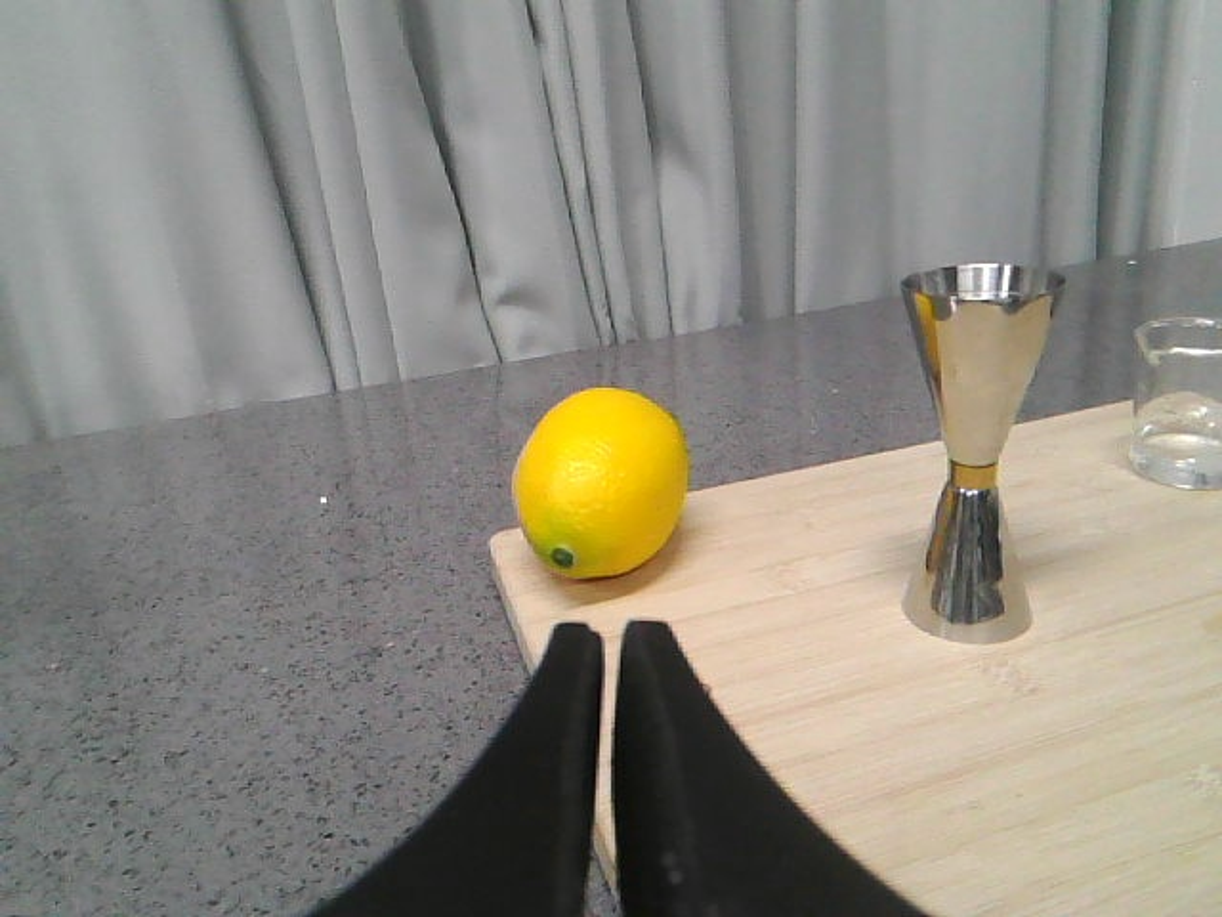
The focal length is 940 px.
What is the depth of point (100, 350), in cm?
64.6
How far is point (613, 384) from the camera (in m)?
0.648
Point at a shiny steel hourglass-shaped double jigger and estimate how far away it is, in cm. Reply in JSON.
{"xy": [982, 316], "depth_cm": 26.7}
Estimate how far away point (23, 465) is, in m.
0.597
